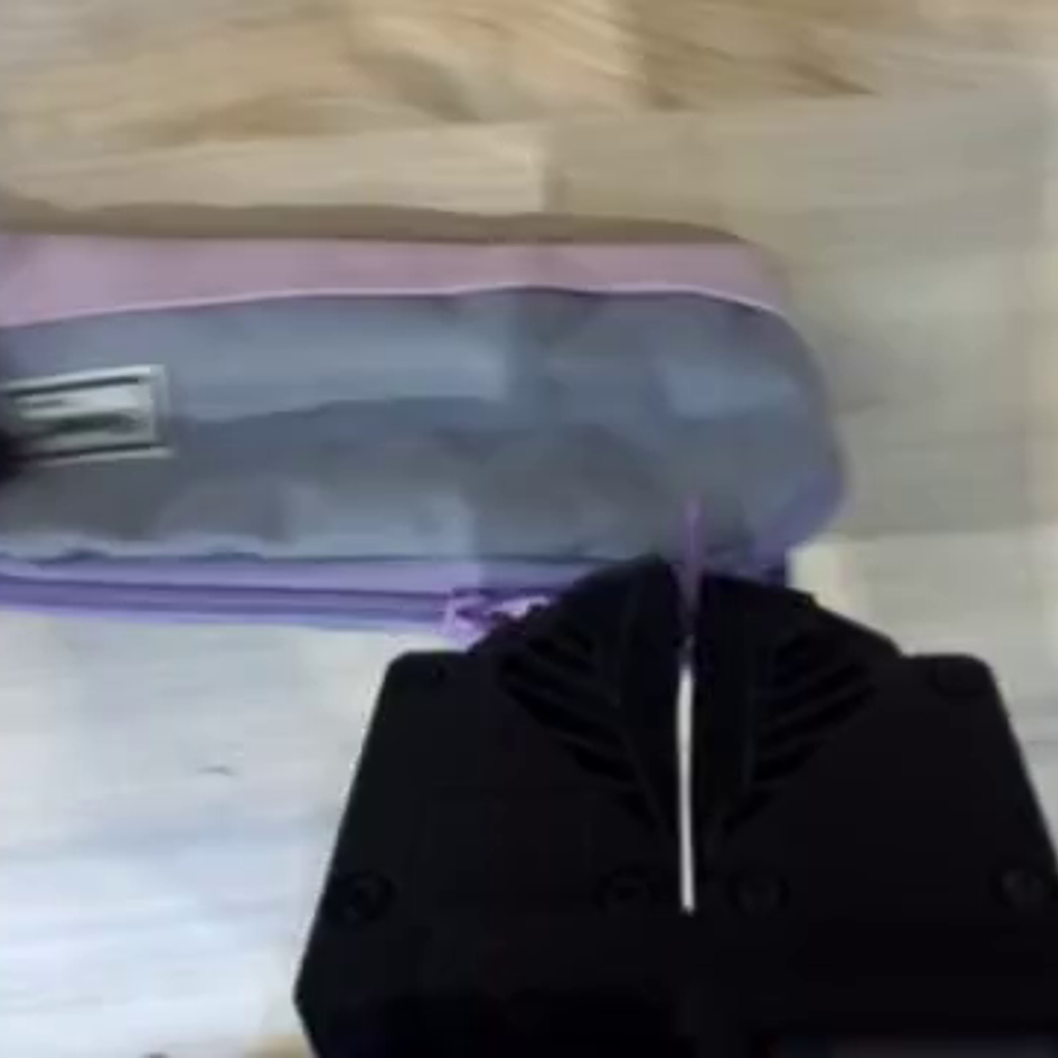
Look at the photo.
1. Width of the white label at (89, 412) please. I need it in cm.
1.8 cm
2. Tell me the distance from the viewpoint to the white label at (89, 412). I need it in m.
0.228 m
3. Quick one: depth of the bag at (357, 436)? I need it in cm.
22.6 cm
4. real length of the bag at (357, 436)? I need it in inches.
7.0 in
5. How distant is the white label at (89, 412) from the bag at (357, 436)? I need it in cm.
5.8 cm
